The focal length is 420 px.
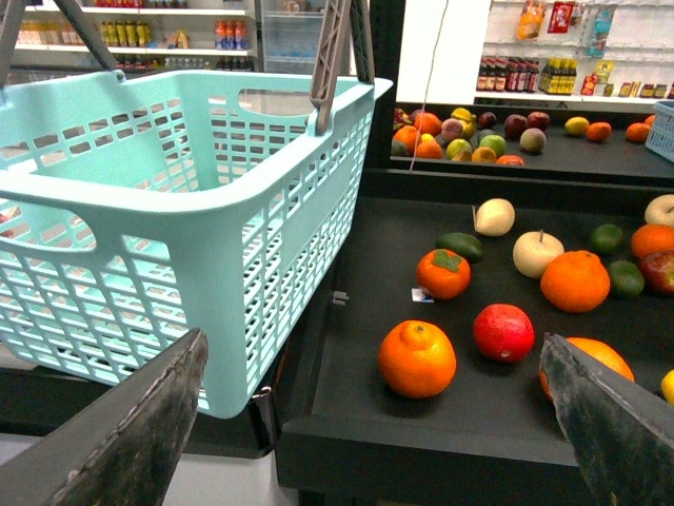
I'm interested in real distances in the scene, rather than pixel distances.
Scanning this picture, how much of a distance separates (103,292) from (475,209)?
816 millimetres

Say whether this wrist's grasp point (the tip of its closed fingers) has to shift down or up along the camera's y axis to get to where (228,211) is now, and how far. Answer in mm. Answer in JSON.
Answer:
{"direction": "up", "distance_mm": 42}

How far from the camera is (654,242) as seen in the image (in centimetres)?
77.4

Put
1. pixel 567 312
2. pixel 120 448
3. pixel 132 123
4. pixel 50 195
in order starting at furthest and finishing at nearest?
pixel 567 312 > pixel 132 123 > pixel 50 195 > pixel 120 448

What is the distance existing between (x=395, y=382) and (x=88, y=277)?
355 millimetres

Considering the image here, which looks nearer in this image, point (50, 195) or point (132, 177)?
point (50, 195)

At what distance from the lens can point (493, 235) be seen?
2.820ft

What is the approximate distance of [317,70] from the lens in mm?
264

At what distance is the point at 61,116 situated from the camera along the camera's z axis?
14.61 inches

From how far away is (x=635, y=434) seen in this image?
7.3 cm

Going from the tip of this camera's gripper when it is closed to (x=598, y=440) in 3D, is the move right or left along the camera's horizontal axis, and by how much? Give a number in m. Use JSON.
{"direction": "right", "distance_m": 0.043}

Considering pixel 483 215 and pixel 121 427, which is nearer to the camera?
pixel 121 427

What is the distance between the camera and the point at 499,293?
0.714 m

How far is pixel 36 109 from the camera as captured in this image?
0.351 m

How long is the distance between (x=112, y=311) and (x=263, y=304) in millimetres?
91

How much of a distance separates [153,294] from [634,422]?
0.718ft

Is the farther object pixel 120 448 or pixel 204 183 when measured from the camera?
pixel 204 183

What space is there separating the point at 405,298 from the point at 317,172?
43.4 cm

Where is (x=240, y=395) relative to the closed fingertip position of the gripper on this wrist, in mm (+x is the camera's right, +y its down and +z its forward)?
(-72, 71, 177)

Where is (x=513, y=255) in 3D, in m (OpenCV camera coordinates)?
(0.334, -0.002, 0.788)

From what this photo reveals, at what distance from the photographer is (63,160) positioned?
37.1cm

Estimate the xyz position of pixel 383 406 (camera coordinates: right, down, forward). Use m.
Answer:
(0.057, 0.177, 0.497)

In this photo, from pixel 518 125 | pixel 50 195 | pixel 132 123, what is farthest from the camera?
pixel 518 125

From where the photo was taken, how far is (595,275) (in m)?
0.649

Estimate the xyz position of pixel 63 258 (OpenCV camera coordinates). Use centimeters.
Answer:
(-14.7, 0.1, 22.5)

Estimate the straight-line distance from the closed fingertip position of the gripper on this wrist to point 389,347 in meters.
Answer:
0.417

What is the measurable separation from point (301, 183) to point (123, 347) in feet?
0.515
